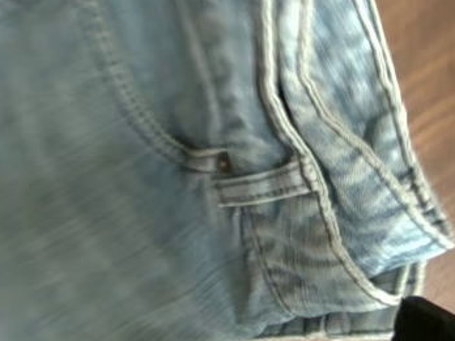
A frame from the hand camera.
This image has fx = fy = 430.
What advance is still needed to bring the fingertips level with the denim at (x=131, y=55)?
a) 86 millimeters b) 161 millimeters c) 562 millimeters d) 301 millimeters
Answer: b) 161 millimeters
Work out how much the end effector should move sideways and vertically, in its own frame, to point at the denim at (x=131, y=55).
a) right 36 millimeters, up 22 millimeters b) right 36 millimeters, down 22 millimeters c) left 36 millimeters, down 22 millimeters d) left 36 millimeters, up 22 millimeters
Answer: d) left 36 millimeters, up 22 millimeters
